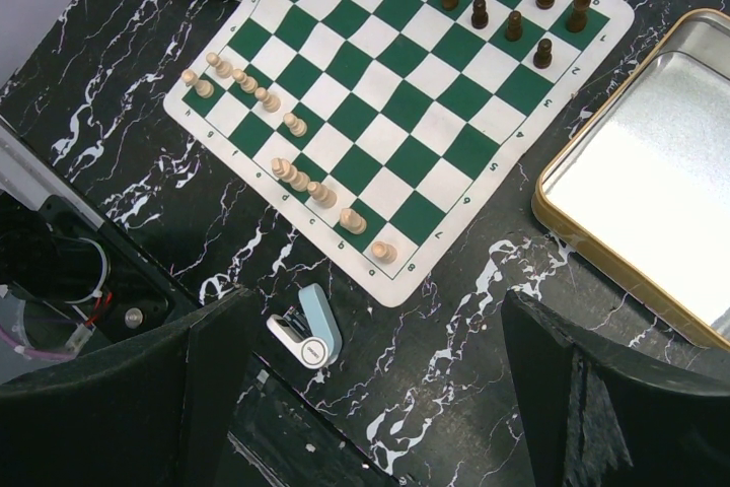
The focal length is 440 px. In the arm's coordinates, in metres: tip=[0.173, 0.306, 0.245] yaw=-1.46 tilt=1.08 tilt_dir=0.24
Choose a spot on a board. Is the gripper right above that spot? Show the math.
Board: pixel (425, 100)
Where the gripper would land: (452, 319)
Gap right in the image: about -0.018 m
Gap up in the image: about 0.195 m
Image right, in the arm's axes = (cos(yaw), sin(yaw)) = (cos(-1.46), sin(-1.46)) = (0.111, -0.994)
Image up, in the arm's axes = (-sin(yaw), cos(yaw)) = (0.994, 0.111)
Move = gap right * image right + gap up * image up = -0.018 * (0.111, -0.994) + 0.195 * (0.994, 0.111) = (0.192, 0.040) m
Goal = tip + move = (0.173, 0.306) + (0.192, 0.040) = (0.365, 0.346) m
Length of the move = sqrt(0.192^2 + 0.040^2) = 0.196 m
Lined up (within 0.02 m)? 0.196 >= 0.02, so no
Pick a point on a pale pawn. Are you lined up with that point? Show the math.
Pale pawn: pixel (319, 192)
Where the gripper would land: (452, 319)
Gap right in the image: about -0.105 m
Gap up in the image: about 0.106 m
Image right, in the arm's axes = (cos(yaw), sin(yaw)) = (cos(-1.46), sin(-1.46)) = (0.111, -0.994)
Image up, in the arm's axes = (-sin(yaw), cos(yaw)) = (0.994, 0.111)
Move = gap right * image right + gap up * image up = -0.105 * (0.111, -0.994) + 0.106 * (0.994, 0.111) = (0.094, 0.116) m
Goal = tip + move = (0.173, 0.306) + (0.094, 0.116) = (0.267, 0.422) m
Length of the move = sqrt(0.094^2 + 0.116^2) = 0.149 m
Lined up (within 0.02 m)? 0.149 >= 0.02, so no
